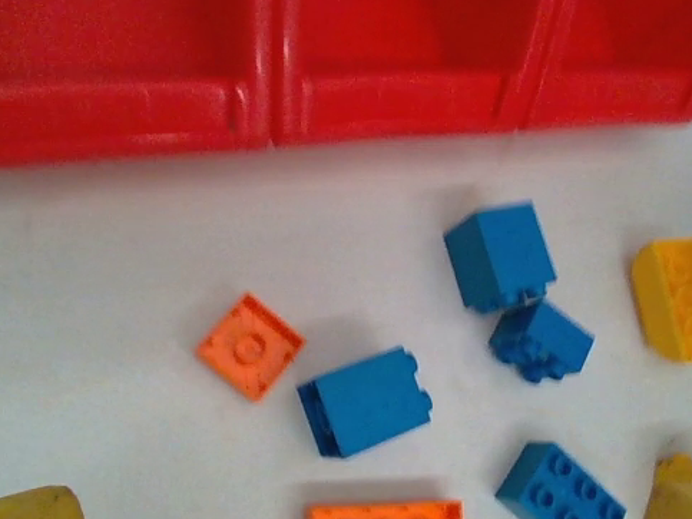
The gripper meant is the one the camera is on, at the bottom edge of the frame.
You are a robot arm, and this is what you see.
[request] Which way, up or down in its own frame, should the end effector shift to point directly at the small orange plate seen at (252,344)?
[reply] down
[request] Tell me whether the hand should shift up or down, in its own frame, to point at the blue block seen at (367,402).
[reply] down
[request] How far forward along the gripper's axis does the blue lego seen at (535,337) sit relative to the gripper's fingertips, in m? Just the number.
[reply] 0.14
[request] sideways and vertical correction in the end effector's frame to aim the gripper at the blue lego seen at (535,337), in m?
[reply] 0.08 right; 0.05 down
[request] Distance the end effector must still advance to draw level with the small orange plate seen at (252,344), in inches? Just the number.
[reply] 5
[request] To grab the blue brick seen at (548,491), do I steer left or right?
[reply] right
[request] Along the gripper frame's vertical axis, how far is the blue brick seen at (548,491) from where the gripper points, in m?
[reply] 0.10 down
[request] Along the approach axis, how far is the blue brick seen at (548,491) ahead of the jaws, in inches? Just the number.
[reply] 4
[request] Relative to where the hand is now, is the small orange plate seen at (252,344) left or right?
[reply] left
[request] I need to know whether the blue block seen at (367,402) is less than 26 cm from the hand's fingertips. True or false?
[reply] true
